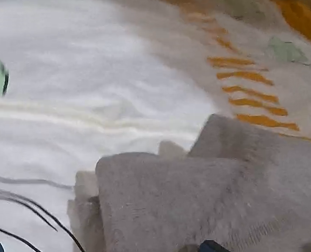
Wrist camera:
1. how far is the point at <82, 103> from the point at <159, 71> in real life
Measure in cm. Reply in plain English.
I'd say 13.8 cm.
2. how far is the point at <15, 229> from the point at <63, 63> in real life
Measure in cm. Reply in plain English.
I'd say 23.5 cm.
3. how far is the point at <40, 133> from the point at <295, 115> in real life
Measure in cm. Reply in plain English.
I'd say 32.6 cm.
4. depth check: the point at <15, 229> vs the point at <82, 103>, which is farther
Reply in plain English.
The point at <82, 103> sits farther back.
